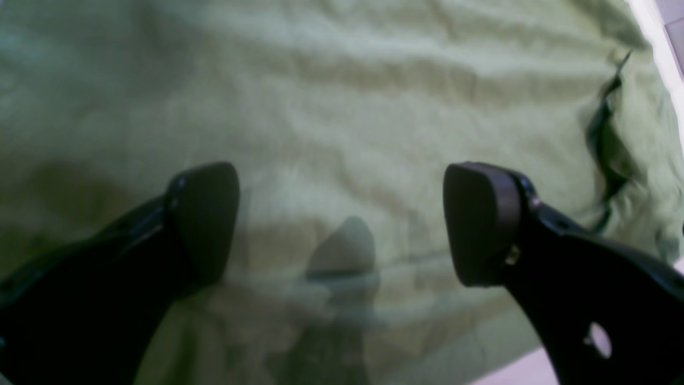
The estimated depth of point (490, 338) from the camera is 18.3cm.
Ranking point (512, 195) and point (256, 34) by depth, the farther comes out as point (256, 34).
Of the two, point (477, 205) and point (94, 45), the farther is point (94, 45).
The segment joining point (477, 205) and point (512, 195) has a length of 0.9cm.
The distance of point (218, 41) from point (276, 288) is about 12.4cm.
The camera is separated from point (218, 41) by 14.3cm.
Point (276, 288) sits 13.3cm from the camera.
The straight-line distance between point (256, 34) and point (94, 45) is 7.0cm.
